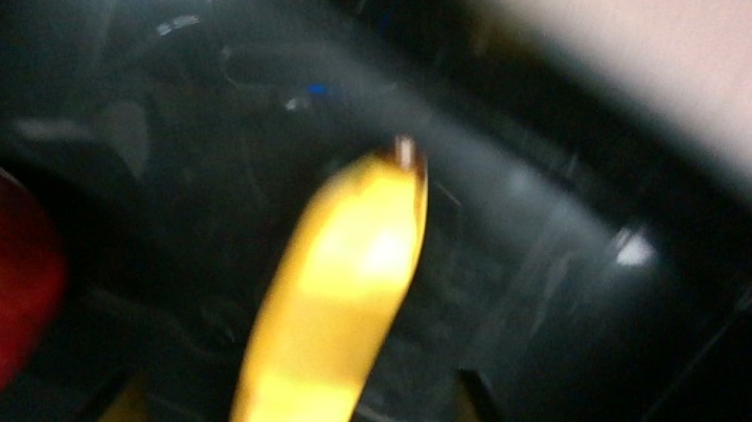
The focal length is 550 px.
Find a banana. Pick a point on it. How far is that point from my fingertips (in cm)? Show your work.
Where the fingertips would meet: pixel (298, 403), depth ~ 16.4 cm
Banana: pixel (336, 292), depth ~ 14.8 cm
Forward = object depth - fingertip depth = 14.8 - 16.4 = -1.6 cm
Right of the fingertips ~ 1.1 cm
Down from the fingertips ~ -3.6 cm
Distance = sqrt(forward**2 + right**2 + down**2) = sqrt((-1.6)**2 + 1.1**2 + (-3.6)**2) = 4.1 cm
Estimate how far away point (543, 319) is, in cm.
19.4
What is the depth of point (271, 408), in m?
0.16
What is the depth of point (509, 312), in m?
0.19
